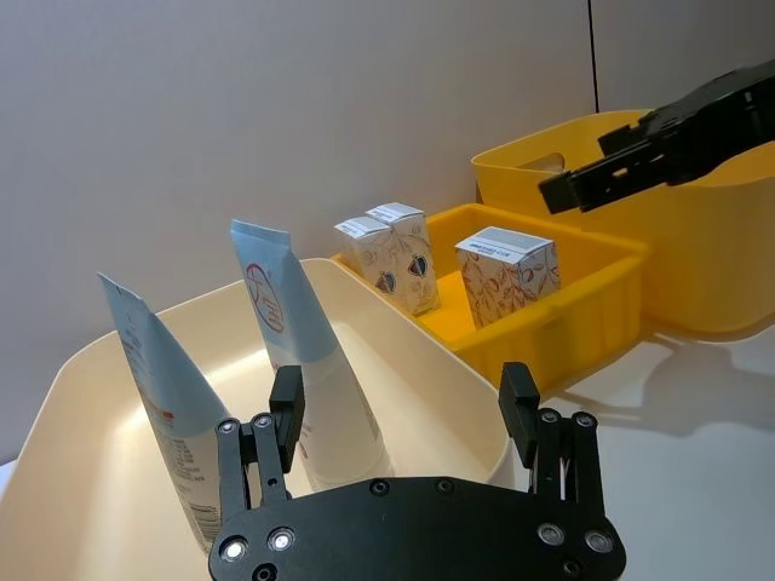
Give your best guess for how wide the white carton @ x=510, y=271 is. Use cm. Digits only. 6.8
